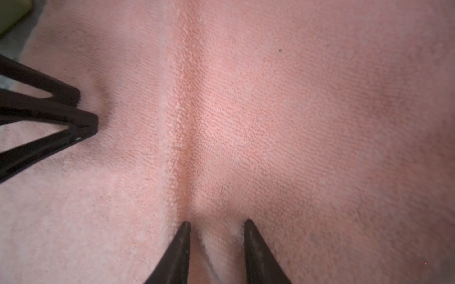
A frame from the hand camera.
wrist cam up-down from the tool axis to the pink towel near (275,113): Up: 58 millimeters.
the pink towel horizontal offset from tool tip: Right: 37 millimeters.
remaining gripper advance to the pink towel: 31 millimeters.
